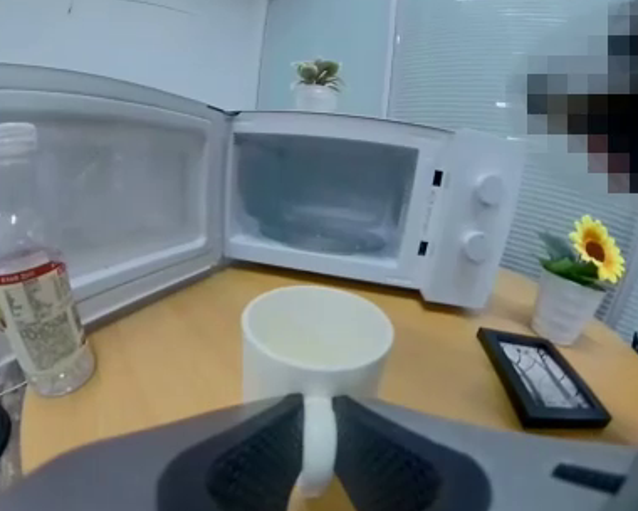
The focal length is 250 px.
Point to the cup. x=316, y=343
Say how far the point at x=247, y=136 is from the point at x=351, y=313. approx 353 mm
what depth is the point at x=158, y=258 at It's roughly 292 mm from the lens.
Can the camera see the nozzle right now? no
